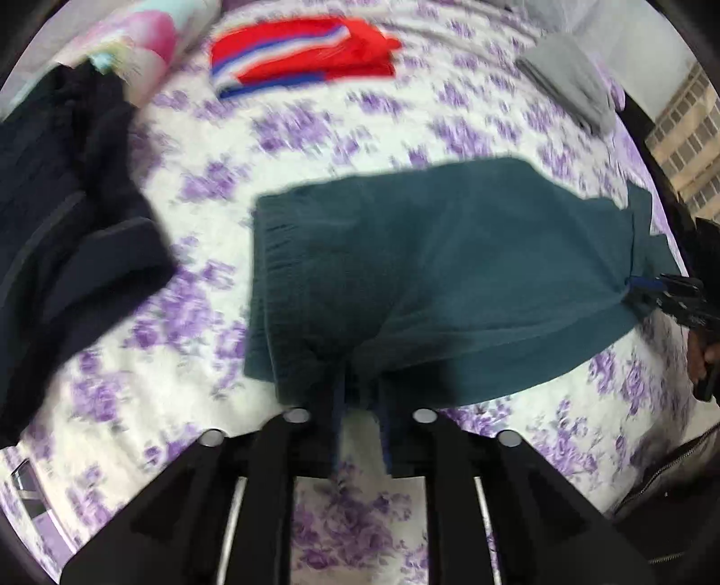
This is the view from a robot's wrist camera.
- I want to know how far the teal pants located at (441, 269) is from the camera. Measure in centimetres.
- 14.2 centimetres
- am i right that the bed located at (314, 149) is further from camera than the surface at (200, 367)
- yep
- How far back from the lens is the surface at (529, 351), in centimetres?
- 13.4 centimetres
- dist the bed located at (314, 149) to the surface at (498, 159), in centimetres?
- 14.7 centimetres
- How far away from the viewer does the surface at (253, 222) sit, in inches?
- 5.7 inches
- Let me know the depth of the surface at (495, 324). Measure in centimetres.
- 13.3 centimetres
